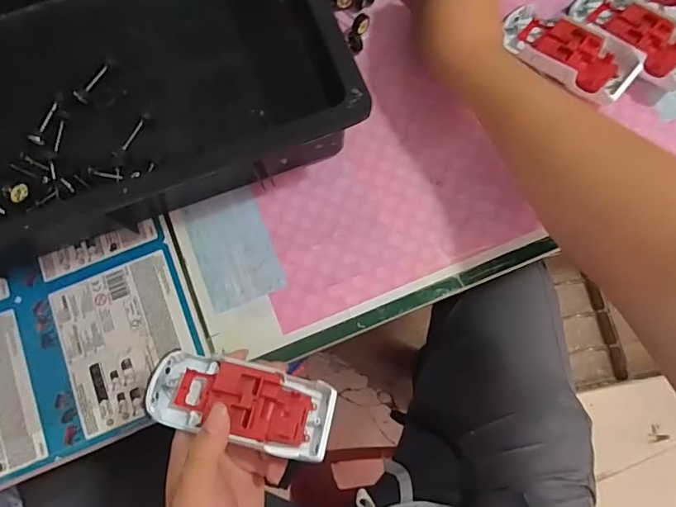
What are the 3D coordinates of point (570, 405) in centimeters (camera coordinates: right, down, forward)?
(25.1, 16.4, 49.9)

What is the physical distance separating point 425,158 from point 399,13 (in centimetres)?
16.2

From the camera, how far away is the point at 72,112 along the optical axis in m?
0.441

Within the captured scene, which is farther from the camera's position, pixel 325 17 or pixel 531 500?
pixel 531 500

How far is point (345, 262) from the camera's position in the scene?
0.418m

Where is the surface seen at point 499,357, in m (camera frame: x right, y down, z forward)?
(0.186, 0.119, 0.530)

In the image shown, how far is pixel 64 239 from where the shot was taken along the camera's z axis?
42.4 centimetres

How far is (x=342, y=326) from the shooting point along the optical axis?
40.7cm

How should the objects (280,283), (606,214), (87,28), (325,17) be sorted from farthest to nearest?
1. (87,28)
2. (280,283)
3. (325,17)
4. (606,214)

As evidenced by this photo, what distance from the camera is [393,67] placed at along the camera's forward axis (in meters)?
0.462

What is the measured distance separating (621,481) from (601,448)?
0.229ft

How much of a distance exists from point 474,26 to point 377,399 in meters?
0.864

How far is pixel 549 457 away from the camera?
470mm

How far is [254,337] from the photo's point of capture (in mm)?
403

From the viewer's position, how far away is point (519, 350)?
529mm

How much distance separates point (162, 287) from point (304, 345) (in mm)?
139

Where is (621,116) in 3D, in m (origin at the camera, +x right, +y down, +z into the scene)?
(0.269, -0.130, 0.437)

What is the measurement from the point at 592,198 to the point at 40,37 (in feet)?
1.758

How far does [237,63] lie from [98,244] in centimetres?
22.0

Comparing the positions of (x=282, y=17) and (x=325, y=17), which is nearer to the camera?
(x=325, y=17)

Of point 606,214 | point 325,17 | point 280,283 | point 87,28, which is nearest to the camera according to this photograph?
point 606,214

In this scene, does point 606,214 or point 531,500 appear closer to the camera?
point 606,214

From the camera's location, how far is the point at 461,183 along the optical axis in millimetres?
430
